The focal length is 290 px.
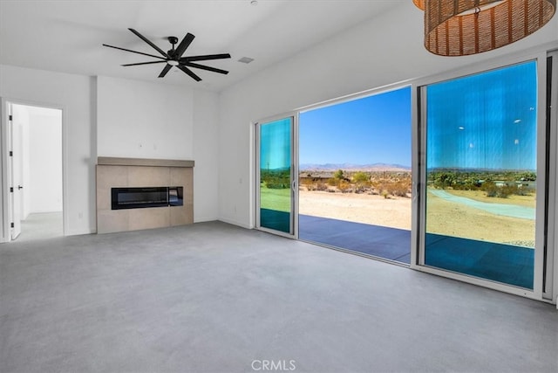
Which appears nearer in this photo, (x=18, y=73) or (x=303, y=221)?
(x=18, y=73)

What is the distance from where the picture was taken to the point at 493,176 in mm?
3102

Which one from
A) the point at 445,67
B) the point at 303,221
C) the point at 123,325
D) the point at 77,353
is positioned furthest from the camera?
the point at 303,221

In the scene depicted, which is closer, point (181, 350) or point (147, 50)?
point (181, 350)

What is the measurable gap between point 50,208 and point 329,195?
963 centimetres

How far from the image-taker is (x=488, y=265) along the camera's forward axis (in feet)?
10.4

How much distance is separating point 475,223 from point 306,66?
3.58 m

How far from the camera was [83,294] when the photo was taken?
2963 mm

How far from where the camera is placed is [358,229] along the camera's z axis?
6.96 meters

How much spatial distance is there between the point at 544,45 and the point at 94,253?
620cm

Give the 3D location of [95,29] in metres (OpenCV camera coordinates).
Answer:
(-2.70, -2.31, 4.23)

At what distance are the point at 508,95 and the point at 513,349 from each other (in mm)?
2428

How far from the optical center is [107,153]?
629cm

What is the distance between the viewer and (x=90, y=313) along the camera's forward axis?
8.43ft

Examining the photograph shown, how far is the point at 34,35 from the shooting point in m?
4.40

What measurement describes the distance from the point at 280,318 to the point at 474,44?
2.43 meters

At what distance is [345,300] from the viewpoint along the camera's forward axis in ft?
9.25

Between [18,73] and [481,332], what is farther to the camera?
[18,73]

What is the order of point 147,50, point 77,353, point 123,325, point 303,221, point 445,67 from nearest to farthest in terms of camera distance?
point 77,353 < point 123,325 < point 445,67 < point 147,50 < point 303,221

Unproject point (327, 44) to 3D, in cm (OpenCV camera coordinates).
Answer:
(79, -232, 470)

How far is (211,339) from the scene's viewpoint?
2162mm

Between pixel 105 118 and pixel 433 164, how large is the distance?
21.0 ft

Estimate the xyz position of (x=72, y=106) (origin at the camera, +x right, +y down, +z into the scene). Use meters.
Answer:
(-4.37, -1.70, 6.11)
